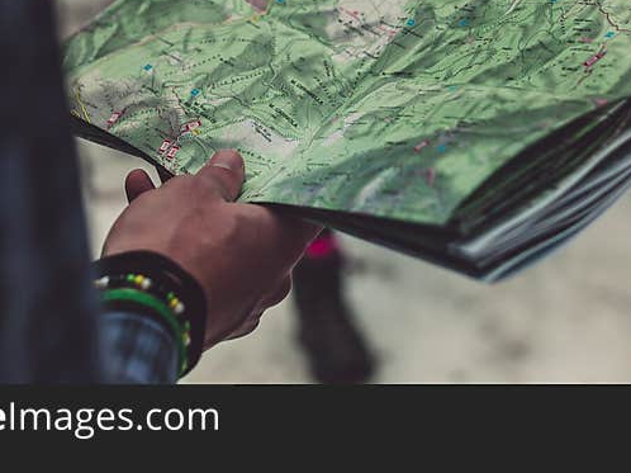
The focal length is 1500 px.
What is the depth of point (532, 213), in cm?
73.8
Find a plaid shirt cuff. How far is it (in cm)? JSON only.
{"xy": [137, 349], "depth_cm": 70.2}
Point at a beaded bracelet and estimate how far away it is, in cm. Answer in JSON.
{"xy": [157, 297], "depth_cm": 73.2}
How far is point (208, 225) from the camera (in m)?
0.78
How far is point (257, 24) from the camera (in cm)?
93.9
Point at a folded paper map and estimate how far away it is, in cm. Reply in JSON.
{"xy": [425, 66], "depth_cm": 85.8}
